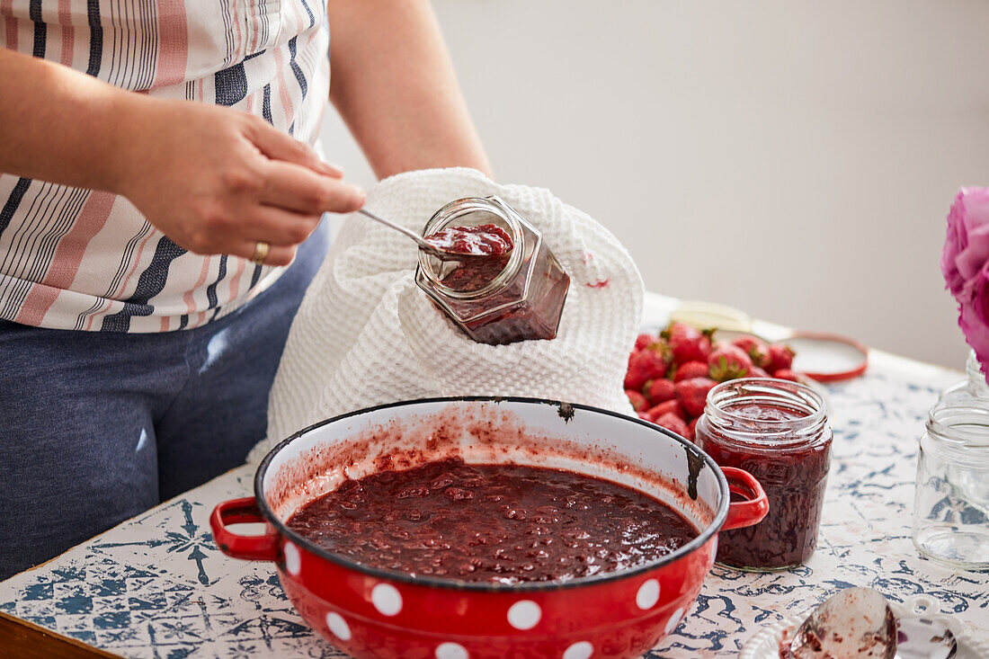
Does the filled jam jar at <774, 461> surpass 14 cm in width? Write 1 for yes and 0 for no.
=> 0
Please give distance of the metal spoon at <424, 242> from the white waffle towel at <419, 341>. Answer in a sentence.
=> The vector from the metal spoon at <424, 242> to the white waffle towel at <419, 341> has a length of 9.3 cm.
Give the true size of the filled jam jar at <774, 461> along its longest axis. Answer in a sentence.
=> The physical length of the filled jam jar at <774, 461> comes to roughly 11.3 cm.
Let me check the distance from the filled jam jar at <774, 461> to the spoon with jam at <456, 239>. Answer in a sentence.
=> Between the filled jam jar at <774, 461> and the spoon with jam at <456, 239>, the distance is 22.5 cm.
